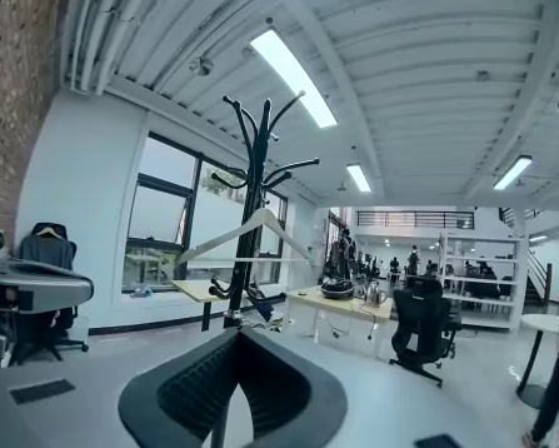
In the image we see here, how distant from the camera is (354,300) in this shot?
182.3 centimetres

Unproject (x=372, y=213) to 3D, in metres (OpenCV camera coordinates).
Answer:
(2.133, -0.246, 4.266)

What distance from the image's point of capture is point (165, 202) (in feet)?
7.343

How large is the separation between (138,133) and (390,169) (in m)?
3.948

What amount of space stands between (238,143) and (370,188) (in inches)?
98.97

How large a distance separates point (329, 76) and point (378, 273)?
3.992 metres

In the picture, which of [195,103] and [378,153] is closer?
[195,103]

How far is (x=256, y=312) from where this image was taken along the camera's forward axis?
317.7cm

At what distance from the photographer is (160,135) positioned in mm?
2053

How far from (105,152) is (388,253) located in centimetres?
527.9

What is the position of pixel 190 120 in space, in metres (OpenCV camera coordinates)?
(-1.126, -1.391, 2.139)

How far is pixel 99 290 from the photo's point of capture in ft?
4.390

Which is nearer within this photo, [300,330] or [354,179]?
[300,330]

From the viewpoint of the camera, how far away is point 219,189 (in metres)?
3.011

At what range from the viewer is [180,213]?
96.22 inches

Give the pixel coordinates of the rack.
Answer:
[253,209]

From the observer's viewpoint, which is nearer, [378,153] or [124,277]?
[124,277]

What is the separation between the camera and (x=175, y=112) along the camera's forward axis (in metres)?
1.955
